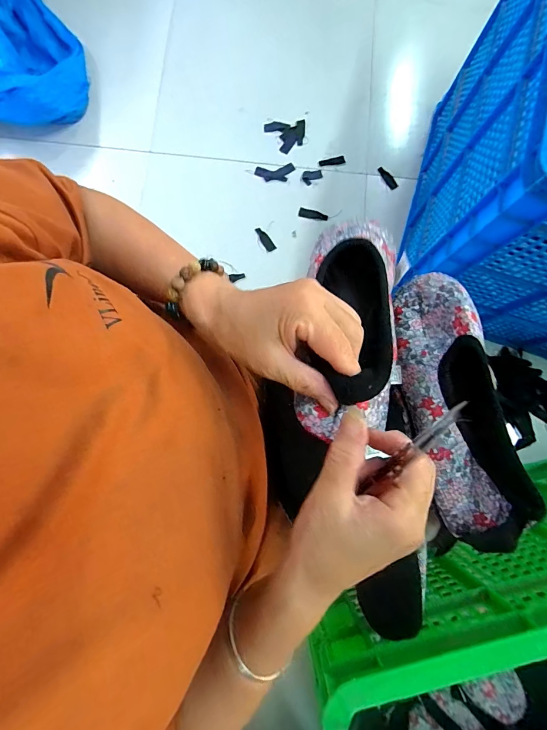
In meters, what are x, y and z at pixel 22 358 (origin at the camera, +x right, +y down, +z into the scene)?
(-0.113, -0.003, 0.159)

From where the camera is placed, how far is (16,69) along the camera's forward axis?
82.8cm

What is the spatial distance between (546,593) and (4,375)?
1.835ft

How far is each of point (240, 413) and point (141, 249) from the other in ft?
0.510

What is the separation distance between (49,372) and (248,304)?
0.122 meters

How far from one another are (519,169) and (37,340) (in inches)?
23.12

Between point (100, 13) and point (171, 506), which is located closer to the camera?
point (171, 506)

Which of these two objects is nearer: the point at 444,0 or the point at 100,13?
the point at 100,13

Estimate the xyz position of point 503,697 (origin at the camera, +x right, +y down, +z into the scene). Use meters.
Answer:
(0.379, 0.548, 0.611)

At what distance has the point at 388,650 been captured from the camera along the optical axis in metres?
0.356

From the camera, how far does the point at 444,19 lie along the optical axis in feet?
4.001

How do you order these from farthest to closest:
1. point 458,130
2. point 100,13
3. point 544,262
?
point 100,13, point 458,130, point 544,262

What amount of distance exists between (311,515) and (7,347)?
0.587ft

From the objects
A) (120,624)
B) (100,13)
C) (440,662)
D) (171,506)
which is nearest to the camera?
(120,624)

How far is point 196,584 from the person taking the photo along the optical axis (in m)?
0.211

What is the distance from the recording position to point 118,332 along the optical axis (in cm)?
19.4

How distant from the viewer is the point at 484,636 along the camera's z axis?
0.345 meters

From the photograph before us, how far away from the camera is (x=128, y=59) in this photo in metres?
1.108

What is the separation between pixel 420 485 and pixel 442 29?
1.710 m

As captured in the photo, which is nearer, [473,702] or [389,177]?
[473,702]

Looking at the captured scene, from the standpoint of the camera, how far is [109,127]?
1124mm

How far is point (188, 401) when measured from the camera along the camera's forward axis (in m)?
0.223

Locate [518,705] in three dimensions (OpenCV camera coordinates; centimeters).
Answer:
(40.5, 56.3, 61.4)
